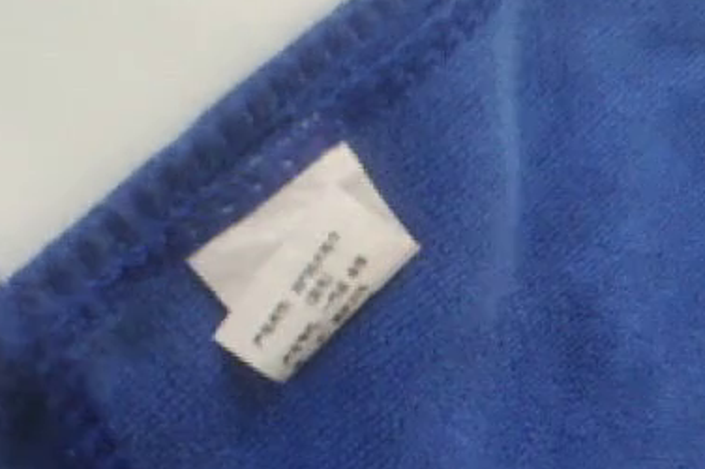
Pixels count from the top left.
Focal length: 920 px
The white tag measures 0.8 in across.
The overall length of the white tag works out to 1.1 in.
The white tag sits 4.6 in from the camera.
